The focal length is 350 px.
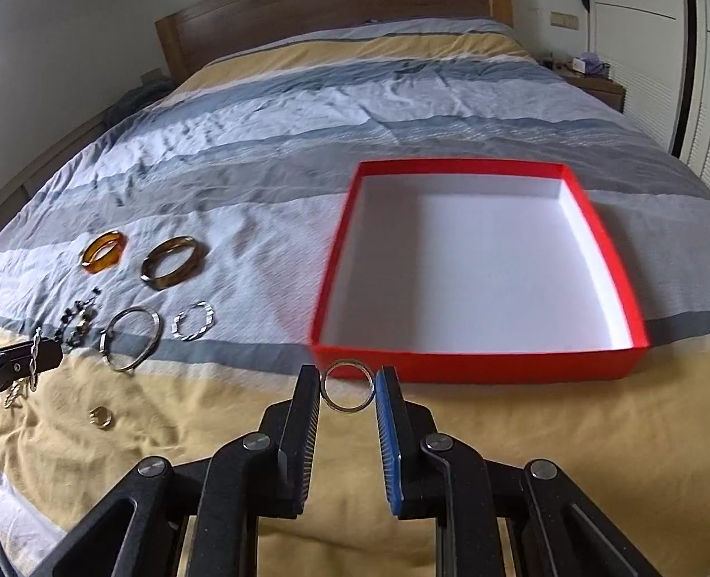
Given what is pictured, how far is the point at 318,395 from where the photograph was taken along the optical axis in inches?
4.08

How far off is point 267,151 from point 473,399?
1.569 feet

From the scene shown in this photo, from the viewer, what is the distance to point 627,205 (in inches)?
11.04

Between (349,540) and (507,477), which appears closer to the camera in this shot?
(507,477)

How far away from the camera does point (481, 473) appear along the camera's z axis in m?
0.065

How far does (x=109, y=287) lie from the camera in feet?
1.031

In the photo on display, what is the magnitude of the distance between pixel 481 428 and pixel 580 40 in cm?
209.4

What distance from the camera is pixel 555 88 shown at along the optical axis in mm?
621

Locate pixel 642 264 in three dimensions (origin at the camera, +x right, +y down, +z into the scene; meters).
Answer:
(0.249, -0.021, 0.222)

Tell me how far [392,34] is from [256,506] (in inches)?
58.29

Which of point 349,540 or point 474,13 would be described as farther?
point 474,13

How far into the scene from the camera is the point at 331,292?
231 mm

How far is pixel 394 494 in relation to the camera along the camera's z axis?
6.6cm

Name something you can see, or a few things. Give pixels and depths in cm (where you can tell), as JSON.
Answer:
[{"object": "red box", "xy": [474, 369], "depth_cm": 17.6}, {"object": "thin metal ring", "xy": [348, 394]}]

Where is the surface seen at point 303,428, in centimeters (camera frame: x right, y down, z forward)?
(-1.3, 3.6, 8.4)

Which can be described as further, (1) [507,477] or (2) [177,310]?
(2) [177,310]

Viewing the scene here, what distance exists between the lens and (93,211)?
1.664ft

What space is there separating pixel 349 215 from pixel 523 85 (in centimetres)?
69.7
